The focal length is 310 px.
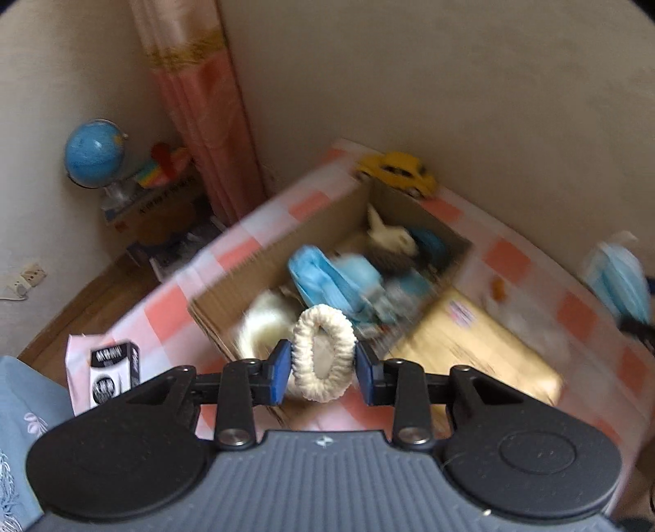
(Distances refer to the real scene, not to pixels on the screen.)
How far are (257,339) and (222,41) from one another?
26.36 inches

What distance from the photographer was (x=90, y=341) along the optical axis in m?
0.338

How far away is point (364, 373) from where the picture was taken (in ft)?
0.387

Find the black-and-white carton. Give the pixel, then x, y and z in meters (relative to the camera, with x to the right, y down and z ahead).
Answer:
(113, 370), at (-0.232, 0.105, 0.265)

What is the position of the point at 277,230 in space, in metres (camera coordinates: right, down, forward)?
(-0.059, -0.056, 0.381)

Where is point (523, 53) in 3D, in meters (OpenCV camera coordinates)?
(0.202, -0.224, 0.196)

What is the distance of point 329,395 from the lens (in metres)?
0.147

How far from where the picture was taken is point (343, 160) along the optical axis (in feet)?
1.516

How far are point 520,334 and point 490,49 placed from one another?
306mm

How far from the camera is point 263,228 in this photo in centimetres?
38.6

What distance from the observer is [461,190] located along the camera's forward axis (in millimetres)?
386

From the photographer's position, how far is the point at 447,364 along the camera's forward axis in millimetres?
205

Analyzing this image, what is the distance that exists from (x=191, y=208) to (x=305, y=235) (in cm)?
75.6

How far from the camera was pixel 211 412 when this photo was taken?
258 millimetres

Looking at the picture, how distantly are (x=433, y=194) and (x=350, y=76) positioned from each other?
22.4cm

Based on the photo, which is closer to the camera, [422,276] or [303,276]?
[303,276]

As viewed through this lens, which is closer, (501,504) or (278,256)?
(501,504)

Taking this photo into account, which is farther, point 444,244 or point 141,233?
point 141,233
